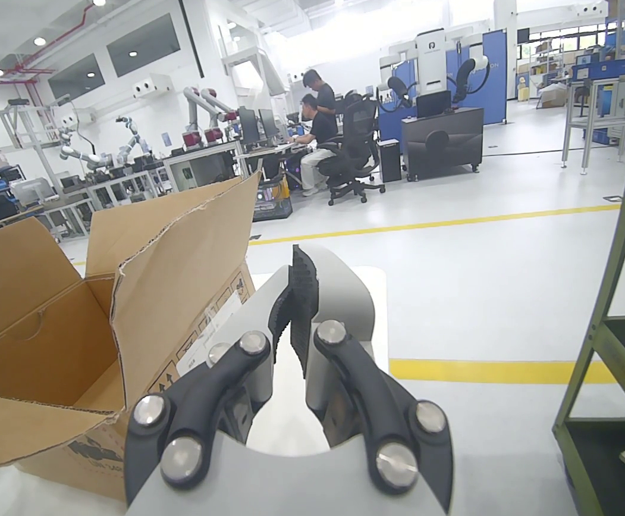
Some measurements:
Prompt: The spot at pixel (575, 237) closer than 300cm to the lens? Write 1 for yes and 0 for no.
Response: 1

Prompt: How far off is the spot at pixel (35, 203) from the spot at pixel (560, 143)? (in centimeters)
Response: Straight line: 734.5cm.

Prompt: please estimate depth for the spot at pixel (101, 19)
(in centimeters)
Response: The spot at pixel (101, 19) sits about 446.5cm away.

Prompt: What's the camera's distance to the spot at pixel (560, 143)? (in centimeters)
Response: Its depth is about 331.0cm.

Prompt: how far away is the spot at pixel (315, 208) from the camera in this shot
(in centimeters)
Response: Roughly 291.5cm from the viewpoint.

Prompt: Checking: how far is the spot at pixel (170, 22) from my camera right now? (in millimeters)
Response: Close to 4952mm.

